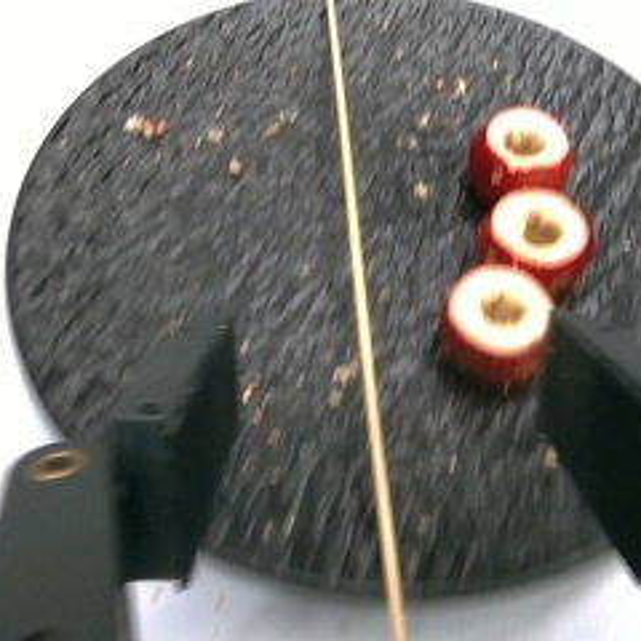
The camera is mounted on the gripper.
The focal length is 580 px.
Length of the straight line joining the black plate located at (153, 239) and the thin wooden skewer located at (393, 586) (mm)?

113 mm

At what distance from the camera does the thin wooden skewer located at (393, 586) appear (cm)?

11.7 cm

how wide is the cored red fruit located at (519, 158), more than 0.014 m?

Yes

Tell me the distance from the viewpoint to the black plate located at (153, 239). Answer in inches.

6.6 in

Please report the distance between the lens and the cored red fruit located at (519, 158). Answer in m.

0.171 m

